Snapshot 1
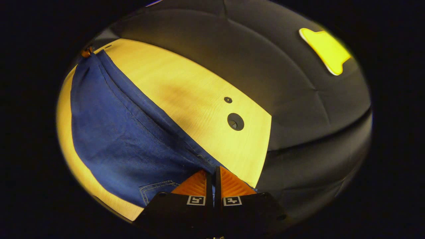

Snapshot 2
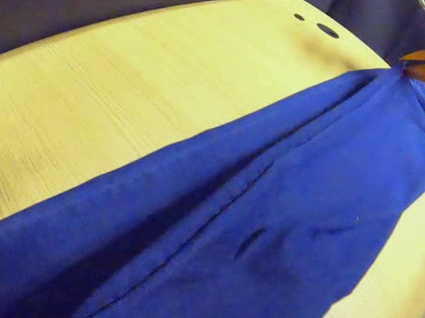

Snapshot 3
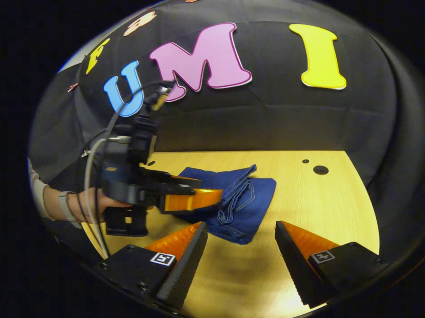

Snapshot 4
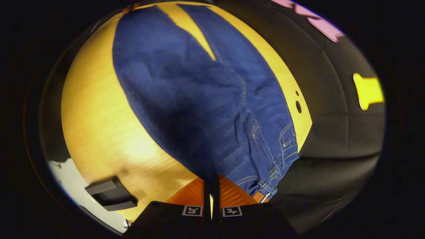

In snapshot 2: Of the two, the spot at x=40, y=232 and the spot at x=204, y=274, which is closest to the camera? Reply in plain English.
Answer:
Looking at the spot at x=40, y=232 and the spot at x=204, y=274, what sits nearer the lens is the spot at x=40, y=232.
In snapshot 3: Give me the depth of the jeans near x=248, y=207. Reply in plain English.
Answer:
The camera sees the jeans near x=248, y=207 at a depth of 29.7 cm.
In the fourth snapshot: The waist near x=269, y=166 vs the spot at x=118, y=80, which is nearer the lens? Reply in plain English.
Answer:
When the waist near x=269, y=166 and the spot at x=118, y=80 are compared by distance to the camera, the closer is the spot at x=118, y=80.
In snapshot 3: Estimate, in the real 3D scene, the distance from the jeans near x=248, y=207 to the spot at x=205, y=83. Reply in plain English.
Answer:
Measured point to point, the jeans near x=248, y=207 and the spot at x=205, y=83 are 45.1 cm apart.
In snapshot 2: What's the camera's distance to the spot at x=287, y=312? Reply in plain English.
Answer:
From the lens, the spot at x=287, y=312 is about 21.5 cm away.
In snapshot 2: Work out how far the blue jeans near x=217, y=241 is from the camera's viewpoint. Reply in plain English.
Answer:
In camera coordinates, the blue jeans near x=217, y=241 has a depth of 20.8 cm.
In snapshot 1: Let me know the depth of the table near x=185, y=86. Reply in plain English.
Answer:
The z-distance from the camera to the table near x=185, y=86 is 25.0 cm.
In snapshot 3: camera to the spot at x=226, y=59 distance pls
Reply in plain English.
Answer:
Looking through the camera, the spot at x=226, y=59 is about 33.1 cm away.
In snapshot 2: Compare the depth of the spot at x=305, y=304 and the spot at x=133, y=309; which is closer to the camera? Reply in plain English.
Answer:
Comparing how far the spot at x=305, y=304 and the spot at x=133, y=309 are from the camera, the nearer is the spot at x=133, y=309.
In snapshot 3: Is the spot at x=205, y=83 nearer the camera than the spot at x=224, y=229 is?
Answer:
no
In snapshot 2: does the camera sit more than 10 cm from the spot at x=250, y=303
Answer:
yes
